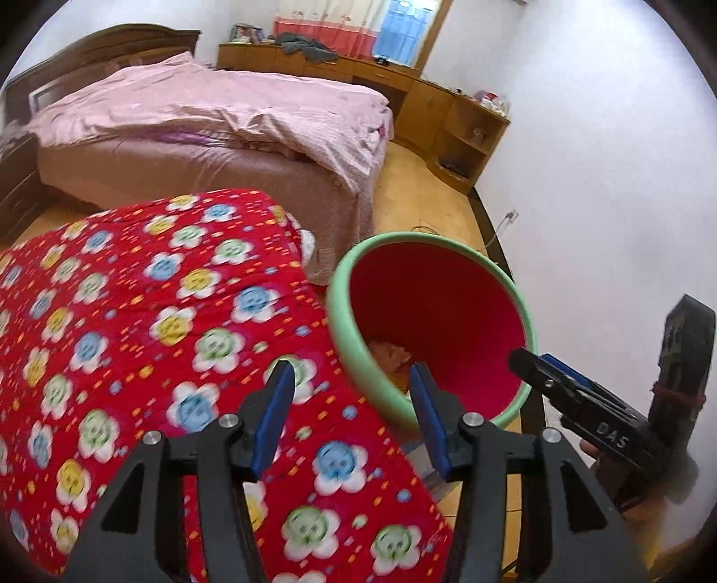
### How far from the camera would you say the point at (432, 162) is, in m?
Approx. 2.283 metres

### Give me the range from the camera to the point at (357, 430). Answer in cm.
Approx. 17.7 centimetres

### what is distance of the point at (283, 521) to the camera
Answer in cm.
Approx. 12.4 centimetres

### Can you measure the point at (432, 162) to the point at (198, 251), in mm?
Approx. 2527 millimetres

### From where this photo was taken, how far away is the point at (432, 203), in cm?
Approx. 183.4 centimetres

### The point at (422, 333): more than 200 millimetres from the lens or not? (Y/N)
Y

